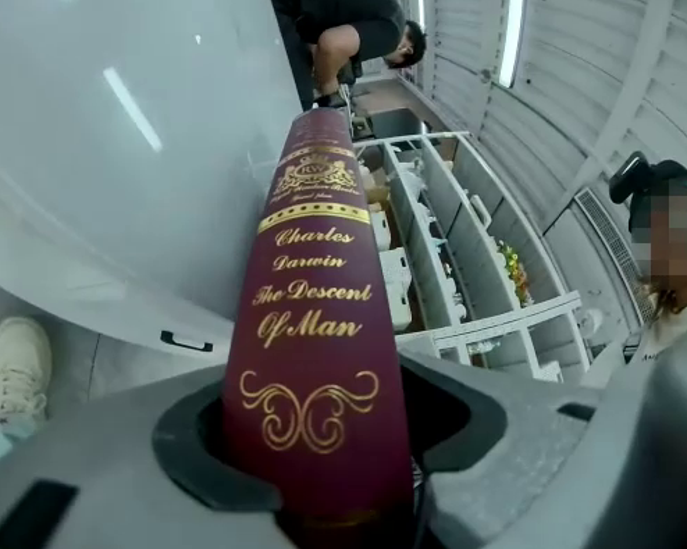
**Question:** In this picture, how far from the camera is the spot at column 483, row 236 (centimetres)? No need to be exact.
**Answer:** Around 136 cm.

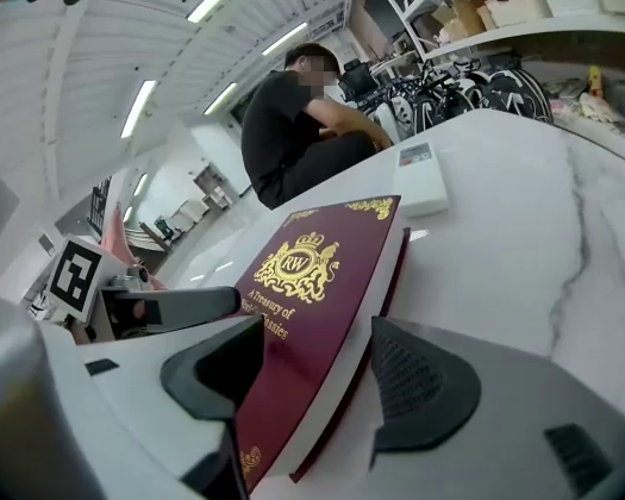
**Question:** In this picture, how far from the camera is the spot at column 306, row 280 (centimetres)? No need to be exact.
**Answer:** Around 14 cm.

